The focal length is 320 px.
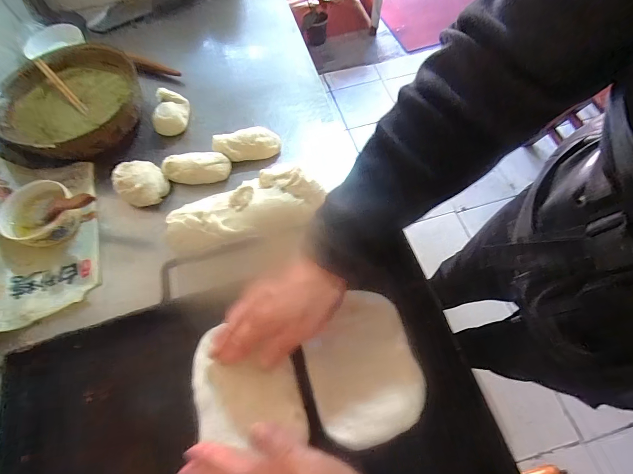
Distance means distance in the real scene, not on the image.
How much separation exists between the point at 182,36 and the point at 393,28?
6.279ft

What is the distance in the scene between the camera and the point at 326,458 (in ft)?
0.861

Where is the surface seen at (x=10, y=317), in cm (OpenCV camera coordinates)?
(-44.9, 11.8, 47.0)

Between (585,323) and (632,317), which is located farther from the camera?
(585,323)

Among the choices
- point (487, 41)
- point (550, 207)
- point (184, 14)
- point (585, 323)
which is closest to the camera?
point (487, 41)

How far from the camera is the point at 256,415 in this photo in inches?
13.20

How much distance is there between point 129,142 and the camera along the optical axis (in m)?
0.650

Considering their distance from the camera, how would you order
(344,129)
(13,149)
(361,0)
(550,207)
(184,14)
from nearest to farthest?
(550,207), (13,149), (184,14), (344,129), (361,0)

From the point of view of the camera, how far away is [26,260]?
20.27 inches

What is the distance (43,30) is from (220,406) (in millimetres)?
951

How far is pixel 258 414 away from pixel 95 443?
0.233 metres

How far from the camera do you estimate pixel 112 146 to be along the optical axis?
2.110ft

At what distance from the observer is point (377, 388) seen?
0.344 m

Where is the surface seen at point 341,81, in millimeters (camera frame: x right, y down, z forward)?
(148, -920, 1902)

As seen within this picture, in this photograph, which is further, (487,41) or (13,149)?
(13,149)

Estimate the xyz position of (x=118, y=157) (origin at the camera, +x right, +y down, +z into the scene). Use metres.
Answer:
(-0.412, -0.166, 0.668)

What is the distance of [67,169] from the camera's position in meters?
0.628

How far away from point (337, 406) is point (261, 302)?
143 millimetres

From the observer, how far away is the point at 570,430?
3.500ft

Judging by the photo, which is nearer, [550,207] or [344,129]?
[550,207]

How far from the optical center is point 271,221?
0.500 meters

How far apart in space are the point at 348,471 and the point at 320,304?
5.32 inches

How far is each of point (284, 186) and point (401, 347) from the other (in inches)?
11.52
